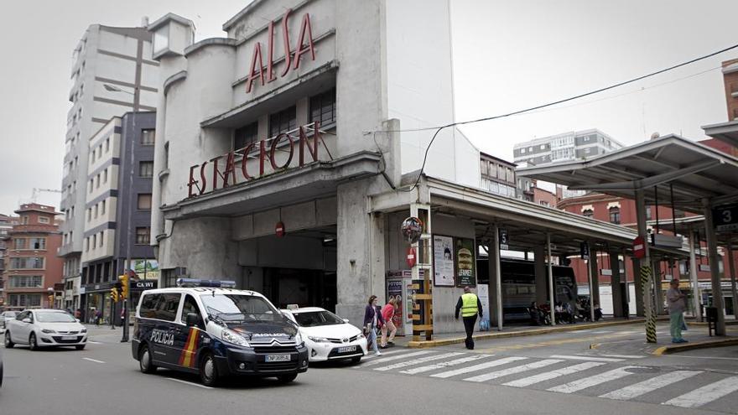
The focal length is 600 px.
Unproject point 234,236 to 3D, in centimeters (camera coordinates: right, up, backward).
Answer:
(-691, -146, -3064)

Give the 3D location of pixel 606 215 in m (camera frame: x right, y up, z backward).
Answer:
(25.64, -0.90, -64.38)

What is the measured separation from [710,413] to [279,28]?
24351mm

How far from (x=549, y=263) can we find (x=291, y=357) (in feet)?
67.3

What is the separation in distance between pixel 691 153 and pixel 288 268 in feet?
71.2

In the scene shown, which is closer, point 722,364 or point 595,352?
point 722,364

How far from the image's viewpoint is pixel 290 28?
27.2m

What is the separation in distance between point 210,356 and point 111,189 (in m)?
50.4

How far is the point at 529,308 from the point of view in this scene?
30609mm

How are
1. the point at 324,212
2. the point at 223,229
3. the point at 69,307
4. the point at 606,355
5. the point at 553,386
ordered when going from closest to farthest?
the point at 553,386 < the point at 606,355 < the point at 324,212 < the point at 223,229 < the point at 69,307

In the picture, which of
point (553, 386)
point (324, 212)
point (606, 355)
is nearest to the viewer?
point (553, 386)

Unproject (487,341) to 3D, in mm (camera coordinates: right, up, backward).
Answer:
(4156, -4699, -20906)

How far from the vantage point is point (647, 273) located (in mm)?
17188

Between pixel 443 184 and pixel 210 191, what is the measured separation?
12.1 meters

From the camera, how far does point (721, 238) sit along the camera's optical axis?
3122cm

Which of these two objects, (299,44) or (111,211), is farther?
(111,211)

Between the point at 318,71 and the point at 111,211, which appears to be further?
the point at 111,211

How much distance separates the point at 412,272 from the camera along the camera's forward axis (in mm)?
19609

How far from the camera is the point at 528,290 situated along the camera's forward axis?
1267 inches

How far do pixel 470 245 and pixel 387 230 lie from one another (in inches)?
169

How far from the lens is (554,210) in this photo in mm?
27891

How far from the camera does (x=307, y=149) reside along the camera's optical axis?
25.5 metres

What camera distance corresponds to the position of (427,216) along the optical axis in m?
20.2
